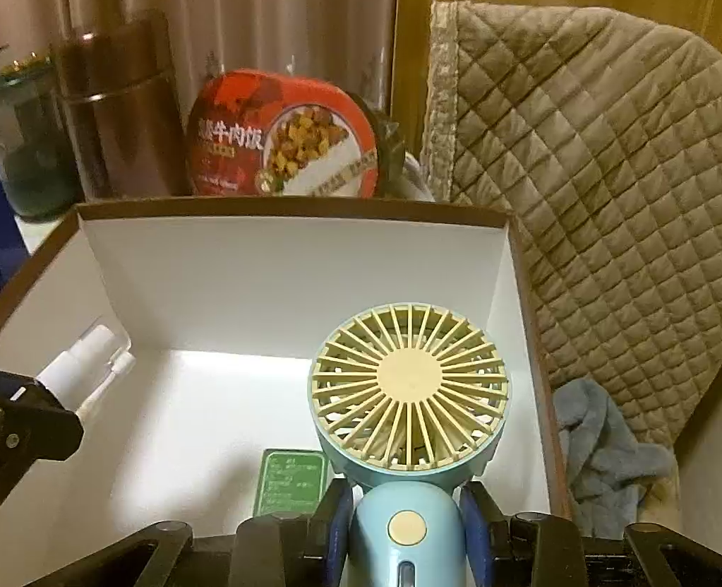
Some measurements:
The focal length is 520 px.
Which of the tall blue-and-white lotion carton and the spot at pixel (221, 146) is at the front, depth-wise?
Not visible

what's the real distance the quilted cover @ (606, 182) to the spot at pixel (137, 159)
About 426 mm

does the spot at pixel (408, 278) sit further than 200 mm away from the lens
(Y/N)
Y

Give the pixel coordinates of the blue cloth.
(606, 451)

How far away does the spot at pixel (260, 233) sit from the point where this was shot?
About 275 mm

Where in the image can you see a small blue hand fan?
(408, 401)

